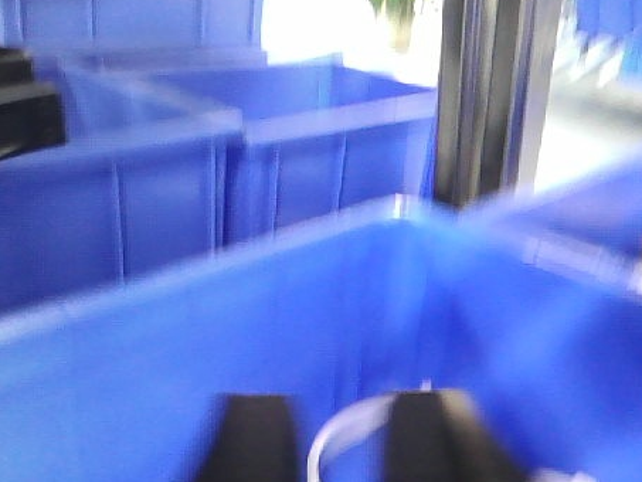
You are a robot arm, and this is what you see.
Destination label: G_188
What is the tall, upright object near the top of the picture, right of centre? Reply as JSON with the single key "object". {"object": "metal post"}
Estimate depth: the surface at (333,346). No need to be exact. 20 in
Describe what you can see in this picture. A blurry close-up shows several blue plastic bins around a dark metal post, with dark shapes and a pale curved strip at the bottom edge and a bright background behind.
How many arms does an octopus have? An octopus has eight arms.
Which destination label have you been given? The destination label is G_188.
